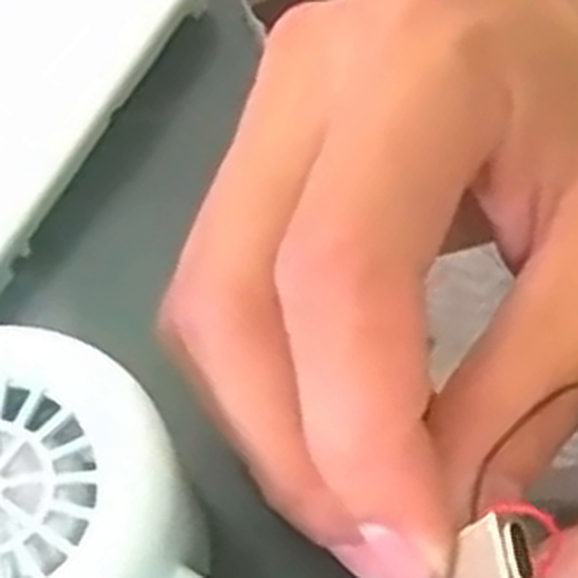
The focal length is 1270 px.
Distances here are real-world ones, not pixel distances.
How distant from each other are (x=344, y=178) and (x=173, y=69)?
0.366 feet

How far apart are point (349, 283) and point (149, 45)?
11.9 cm

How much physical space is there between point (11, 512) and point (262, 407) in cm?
4.1

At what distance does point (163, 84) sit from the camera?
28.7cm

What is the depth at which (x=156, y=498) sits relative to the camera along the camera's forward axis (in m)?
0.196

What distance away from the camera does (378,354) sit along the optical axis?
17.9cm

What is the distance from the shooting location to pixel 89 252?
0.909 ft

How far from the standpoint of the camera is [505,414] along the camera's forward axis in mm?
196

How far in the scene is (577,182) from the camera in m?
0.210

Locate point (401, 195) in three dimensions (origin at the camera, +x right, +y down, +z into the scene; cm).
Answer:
(1.6, -1.3, 18.4)

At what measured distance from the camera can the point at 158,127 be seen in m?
0.286

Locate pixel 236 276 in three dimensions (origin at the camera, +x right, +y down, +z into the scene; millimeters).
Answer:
(-8, -2, 197)

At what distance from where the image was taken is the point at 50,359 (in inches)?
8.10

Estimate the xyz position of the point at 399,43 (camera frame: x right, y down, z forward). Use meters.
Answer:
(0.017, -0.037, 0.194)

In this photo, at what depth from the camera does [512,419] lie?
19.5 centimetres
